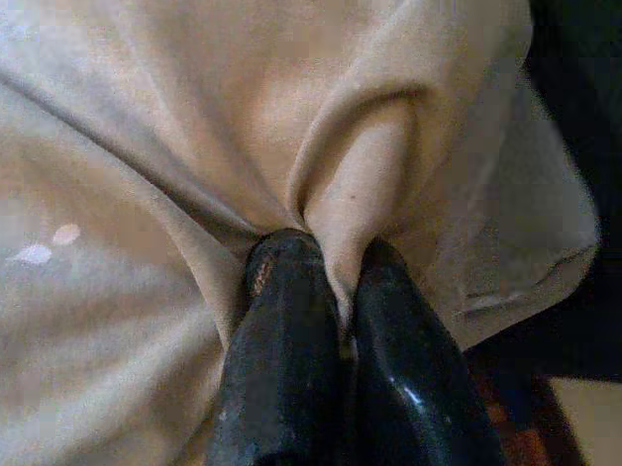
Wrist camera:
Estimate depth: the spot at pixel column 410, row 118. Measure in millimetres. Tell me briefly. 69 mm from the camera.
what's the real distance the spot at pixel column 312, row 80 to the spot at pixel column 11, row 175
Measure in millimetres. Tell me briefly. About 69 mm.
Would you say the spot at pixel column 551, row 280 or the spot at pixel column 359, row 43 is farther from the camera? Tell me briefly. The spot at pixel column 551, row 280 is more distant.
